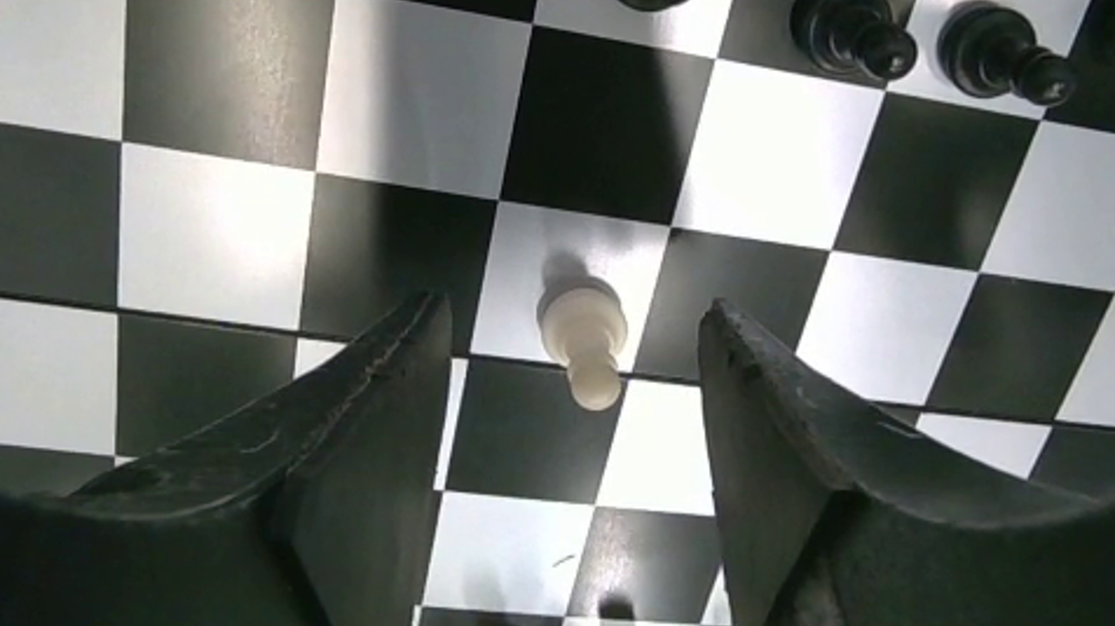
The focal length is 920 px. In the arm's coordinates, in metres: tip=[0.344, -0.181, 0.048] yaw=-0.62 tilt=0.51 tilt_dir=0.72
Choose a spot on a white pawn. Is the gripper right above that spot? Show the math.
White pawn: pixel (586, 329)
Spot straight below the gripper: (558, 266)
Offset right in the image ≈ 0.004 m
Offset up in the image ≈ -0.008 m
Image right, in the arm's axes = (cos(yaw), sin(yaw)) = (cos(-0.62), sin(-0.62)) = (0.814, -0.581)
Image up, in the arm's axes = (-sin(yaw), cos(yaw)) = (0.581, 0.814)
Move = offset right × image right + offset up × image up = 0.004 × (0.814, -0.581) + (-0.008) × (0.581, 0.814) = (-0.001, -0.009) m
Goal = tip + move = (0.344, -0.181) + (-0.001, -0.009) = (0.343, -0.190) m
Distance to move = √((-0.001)² + (-0.009)²) = 0.009 m
Lined up (within 0.02 m)? 0.009 < 0.02, so yes
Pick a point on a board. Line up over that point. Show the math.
Board: pixel (160, 148)
Spot straight below the gripper: (558, 266)
Offset right in the image ≈ -0.067 m
Offset up in the image ≈ 0.025 m
Image right, in the arm's axes = (cos(yaw), sin(yaw)) = (cos(-0.62), sin(-0.62)) = (0.814, -0.581)
Image up, in the arm's axes = (-sin(yaw), cos(yaw)) = (0.581, 0.814)
Move = offset right × image right + offset up × image up = -0.067 × (0.814, -0.581) + 0.025 × (0.581, 0.814) = (-0.040, 0.059) m
Goal = tip + move = (0.344, -0.181) + (-0.040, 0.059) = (0.304, -0.122) m
Distance to move = √((-0.040)² + 0.059²) = 0.071 m
Lined up before moving (within 0.02 m)? 0.071 ≥ 0.02, so no
